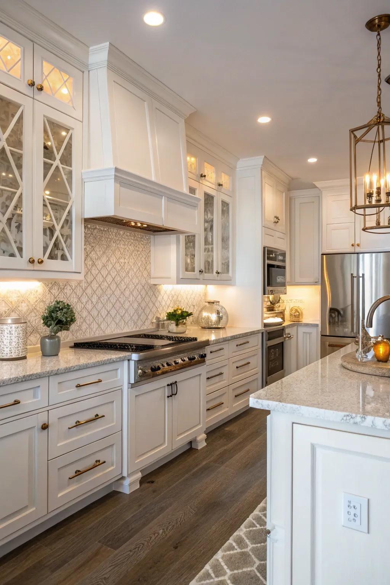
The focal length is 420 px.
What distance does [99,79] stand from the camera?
275 cm

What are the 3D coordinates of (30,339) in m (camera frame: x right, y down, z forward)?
(-1.06, 0.30, 2.69)

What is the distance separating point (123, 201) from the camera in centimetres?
277

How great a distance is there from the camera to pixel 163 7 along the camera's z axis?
2242 millimetres

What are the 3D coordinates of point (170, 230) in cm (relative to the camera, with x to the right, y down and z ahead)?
(-21, -53, 360)

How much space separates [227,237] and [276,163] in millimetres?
1102

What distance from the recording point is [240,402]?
4355 mm

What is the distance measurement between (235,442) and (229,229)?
2378 mm

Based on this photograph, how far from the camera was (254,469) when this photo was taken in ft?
10.1

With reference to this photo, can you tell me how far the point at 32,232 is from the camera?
2365 mm

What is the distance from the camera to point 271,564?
157 cm

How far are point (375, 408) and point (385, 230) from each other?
14.7 feet

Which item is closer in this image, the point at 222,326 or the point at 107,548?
the point at 107,548

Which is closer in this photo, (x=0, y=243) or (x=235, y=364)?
(x=0, y=243)

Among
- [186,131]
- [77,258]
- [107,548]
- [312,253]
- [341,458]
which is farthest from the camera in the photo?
[312,253]

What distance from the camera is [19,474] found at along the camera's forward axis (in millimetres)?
2008

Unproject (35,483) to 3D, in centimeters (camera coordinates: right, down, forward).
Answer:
(-80, 96, 209)

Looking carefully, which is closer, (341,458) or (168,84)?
(341,458)

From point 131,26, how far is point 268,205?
2.98m

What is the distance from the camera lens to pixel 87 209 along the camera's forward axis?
2730 mm

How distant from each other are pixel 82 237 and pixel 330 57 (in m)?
2.00

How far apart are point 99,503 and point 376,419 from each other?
190 centimetres

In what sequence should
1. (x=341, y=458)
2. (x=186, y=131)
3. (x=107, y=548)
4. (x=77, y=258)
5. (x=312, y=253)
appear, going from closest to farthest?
(x=341, y=458)
(x=107, y=548)
(x=77, y=258)
(x=186, y=131)
(x=312, y=253)
